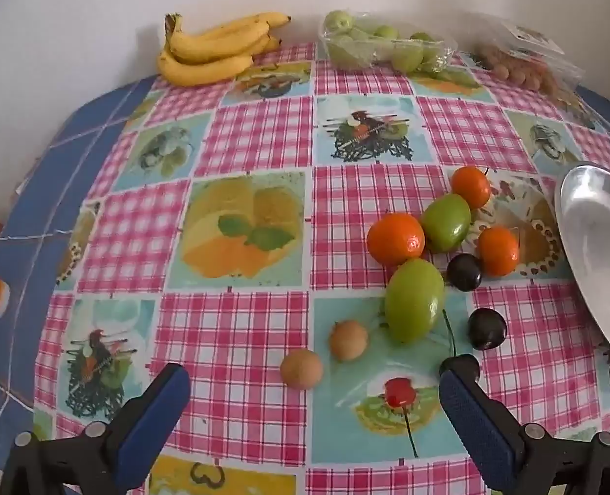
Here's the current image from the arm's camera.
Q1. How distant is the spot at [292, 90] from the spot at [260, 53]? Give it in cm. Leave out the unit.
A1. 15.2

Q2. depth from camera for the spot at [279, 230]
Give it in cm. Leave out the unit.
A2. 24.3

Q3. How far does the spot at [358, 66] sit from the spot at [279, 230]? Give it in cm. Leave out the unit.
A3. 26.4

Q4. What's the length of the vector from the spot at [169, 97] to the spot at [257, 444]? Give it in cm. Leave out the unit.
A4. 47.5

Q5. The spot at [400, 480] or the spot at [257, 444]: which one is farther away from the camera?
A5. spot at [257, 444]

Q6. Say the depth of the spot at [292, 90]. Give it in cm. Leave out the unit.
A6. 34.4

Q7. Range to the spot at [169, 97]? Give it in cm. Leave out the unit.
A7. 40.0

